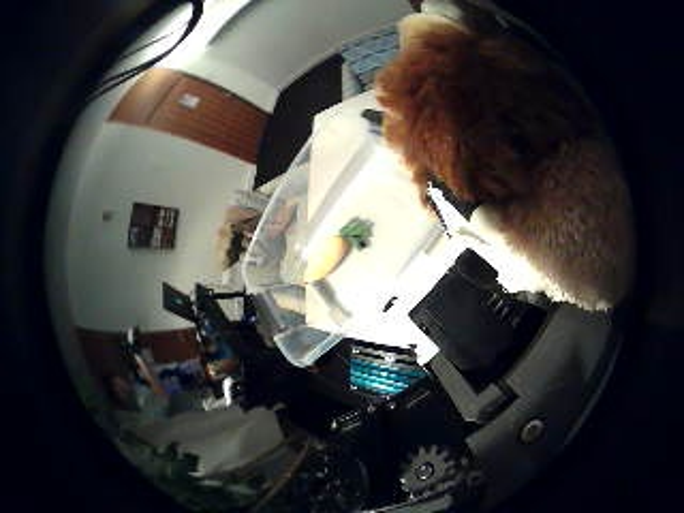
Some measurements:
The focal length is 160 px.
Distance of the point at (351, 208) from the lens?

0.405 meters

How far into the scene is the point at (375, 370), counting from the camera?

0.394 meters

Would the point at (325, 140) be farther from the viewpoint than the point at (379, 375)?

No

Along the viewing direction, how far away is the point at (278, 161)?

2.066 meters

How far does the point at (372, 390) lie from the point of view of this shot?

0.389 meters

